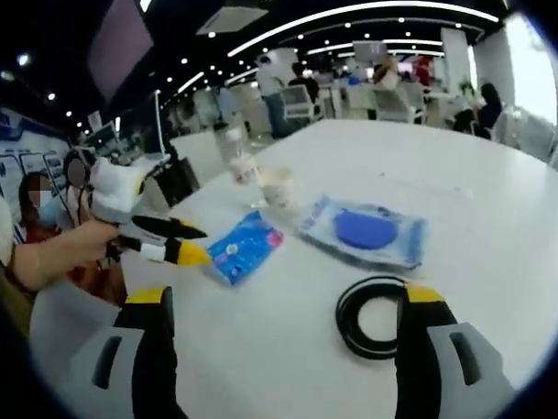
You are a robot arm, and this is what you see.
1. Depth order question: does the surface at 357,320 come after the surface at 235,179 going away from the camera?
no
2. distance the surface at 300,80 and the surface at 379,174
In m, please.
2.58m
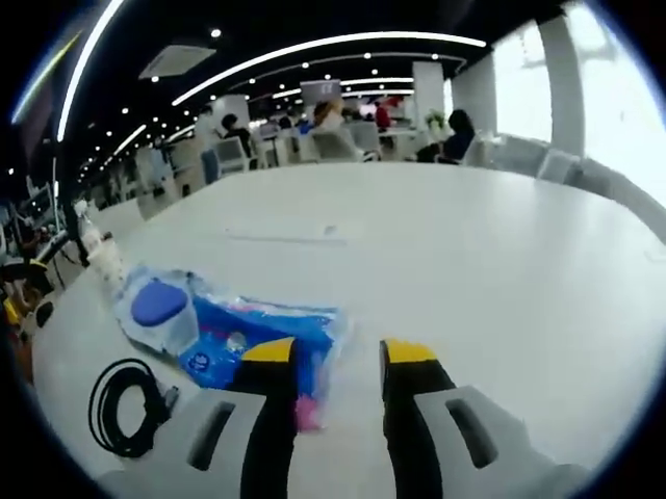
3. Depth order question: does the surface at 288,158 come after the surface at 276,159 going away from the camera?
yes
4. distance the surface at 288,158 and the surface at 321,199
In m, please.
4.30m
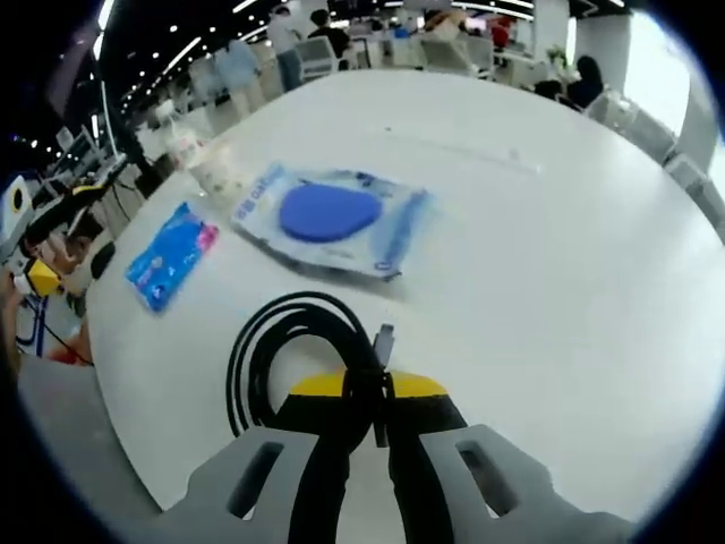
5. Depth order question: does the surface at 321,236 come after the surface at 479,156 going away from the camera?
no
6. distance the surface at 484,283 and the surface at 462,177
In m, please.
0.14m
